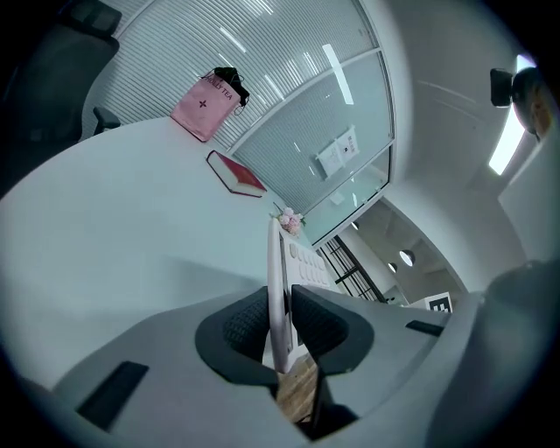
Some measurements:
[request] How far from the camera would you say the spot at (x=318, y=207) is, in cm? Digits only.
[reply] 164.4
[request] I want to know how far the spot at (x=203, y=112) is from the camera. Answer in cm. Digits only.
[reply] 43.2
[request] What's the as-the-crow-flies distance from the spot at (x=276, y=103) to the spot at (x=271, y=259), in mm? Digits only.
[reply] 1030
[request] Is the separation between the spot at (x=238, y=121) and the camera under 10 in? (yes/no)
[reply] no
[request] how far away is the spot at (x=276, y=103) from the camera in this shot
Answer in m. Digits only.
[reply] 0.708
